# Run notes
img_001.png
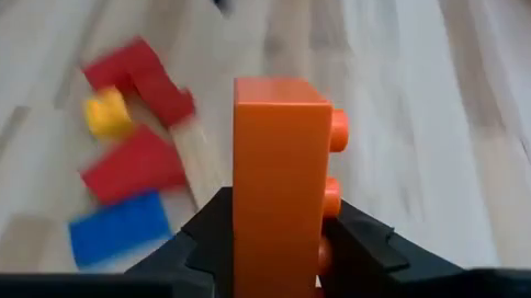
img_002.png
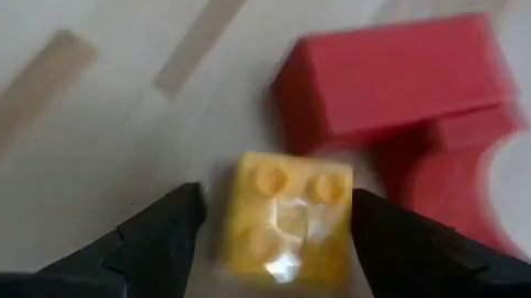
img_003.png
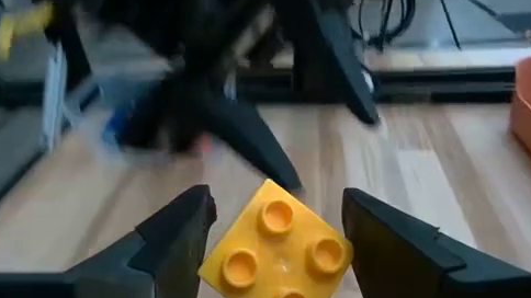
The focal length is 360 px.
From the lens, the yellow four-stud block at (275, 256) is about 9.2cm away.
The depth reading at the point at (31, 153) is 46.1cm.
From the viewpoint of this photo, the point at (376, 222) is 8.4cm away.
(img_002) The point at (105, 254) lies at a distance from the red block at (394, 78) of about 8.3cm.
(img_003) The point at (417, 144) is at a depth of 43.5cm.
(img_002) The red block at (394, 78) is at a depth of 10.0cm.
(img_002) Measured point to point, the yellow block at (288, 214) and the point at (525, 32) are 13.8cm apart.
